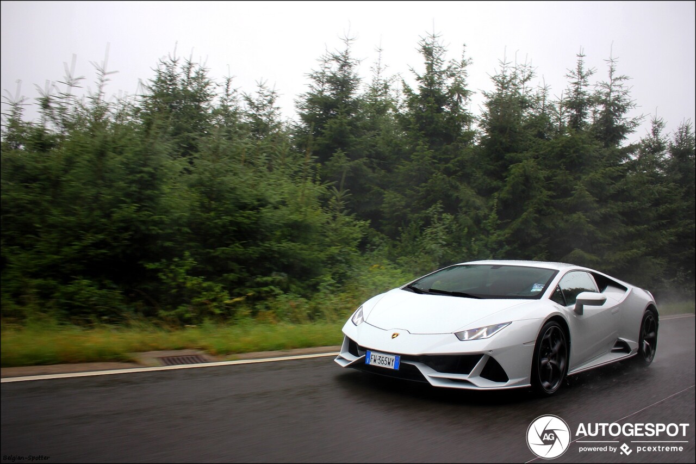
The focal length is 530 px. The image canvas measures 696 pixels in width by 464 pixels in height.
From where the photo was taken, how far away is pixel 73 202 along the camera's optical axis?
8781 mm

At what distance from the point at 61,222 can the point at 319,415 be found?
6.43 metres

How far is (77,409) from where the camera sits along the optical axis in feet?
13.3

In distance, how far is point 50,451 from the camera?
10.7 feet

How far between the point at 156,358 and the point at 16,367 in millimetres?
1381

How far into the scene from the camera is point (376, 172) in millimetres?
21484

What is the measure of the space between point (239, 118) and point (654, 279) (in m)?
19.2

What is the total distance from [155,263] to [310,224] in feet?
11.7

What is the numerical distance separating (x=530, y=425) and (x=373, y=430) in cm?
131

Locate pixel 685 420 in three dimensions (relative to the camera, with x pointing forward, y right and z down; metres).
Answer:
(4.64, 2.97, 1.66)

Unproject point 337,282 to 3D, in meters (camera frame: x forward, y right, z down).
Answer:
(12.85, -0.26, 1.22)

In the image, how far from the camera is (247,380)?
5.23 metres

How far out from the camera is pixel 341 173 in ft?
66.0

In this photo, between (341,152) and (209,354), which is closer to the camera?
(209,354)

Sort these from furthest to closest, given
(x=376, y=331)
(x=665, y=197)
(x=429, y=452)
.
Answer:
(x=665, y=197) → (x=376, y=331) → (x=429, y=452)

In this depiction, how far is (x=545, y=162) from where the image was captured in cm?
2086

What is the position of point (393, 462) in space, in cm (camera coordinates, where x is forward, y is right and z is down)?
(343, 30, 150)

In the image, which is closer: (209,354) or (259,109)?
(209,354)

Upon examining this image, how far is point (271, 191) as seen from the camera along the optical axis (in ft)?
36.8

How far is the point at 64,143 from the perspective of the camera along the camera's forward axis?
9.23 meters

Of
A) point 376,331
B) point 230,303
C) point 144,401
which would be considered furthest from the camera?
point 230,303

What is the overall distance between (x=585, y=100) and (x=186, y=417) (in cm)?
2516
